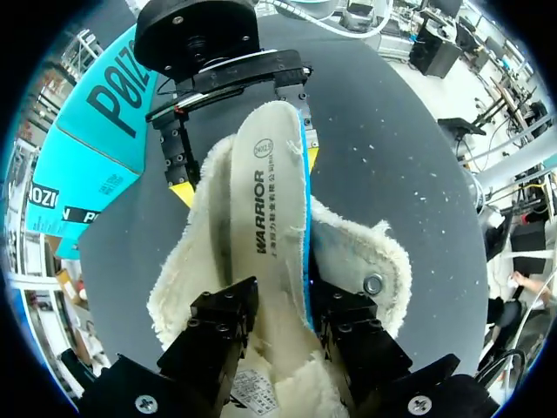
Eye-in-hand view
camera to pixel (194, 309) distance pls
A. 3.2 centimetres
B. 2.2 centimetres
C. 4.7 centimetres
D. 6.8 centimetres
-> D.
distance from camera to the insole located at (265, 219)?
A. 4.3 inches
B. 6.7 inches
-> A.
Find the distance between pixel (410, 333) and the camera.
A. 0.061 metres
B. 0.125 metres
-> B.
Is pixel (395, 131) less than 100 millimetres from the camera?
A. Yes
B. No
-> B.
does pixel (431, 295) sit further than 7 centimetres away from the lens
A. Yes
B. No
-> A.
